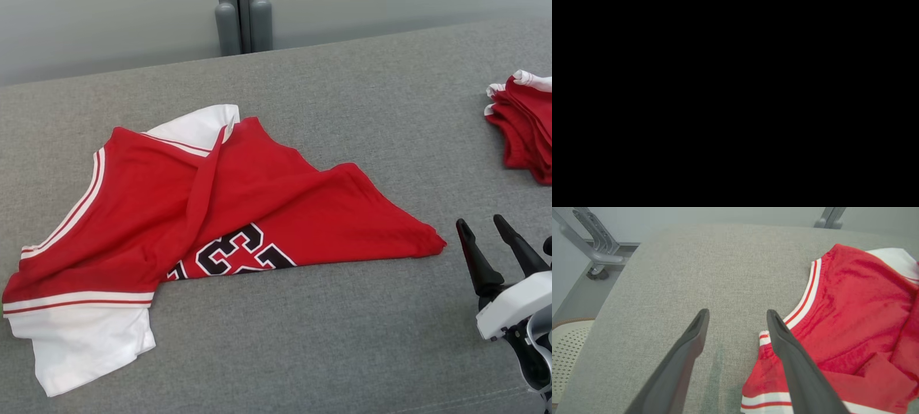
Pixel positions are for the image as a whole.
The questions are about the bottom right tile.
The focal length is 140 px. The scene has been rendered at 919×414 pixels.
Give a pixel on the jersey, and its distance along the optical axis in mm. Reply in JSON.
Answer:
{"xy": [853, 316], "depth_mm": 185}

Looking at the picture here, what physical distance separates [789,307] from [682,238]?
0.820 ft

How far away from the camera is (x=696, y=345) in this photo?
0.268 ft

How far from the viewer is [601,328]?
209mm

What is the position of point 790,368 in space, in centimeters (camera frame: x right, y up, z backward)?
(2.7, -2.8, -7.1)

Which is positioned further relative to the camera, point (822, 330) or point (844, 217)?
point (844, 217)

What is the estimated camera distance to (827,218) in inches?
21.49

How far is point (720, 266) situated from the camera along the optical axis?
24.2cm

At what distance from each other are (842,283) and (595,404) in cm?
35.6

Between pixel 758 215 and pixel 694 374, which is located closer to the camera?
pixel 694 374

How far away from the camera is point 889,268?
0.19m

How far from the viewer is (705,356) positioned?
0.580 ft

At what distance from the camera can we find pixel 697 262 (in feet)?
0.81

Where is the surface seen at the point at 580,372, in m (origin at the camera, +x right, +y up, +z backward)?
(-0.210, -0.084, -0.181)

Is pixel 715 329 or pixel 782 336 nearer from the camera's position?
pixel 782 336

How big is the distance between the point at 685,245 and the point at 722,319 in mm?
181

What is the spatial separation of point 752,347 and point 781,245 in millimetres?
203

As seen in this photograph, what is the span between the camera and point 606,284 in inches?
27.90
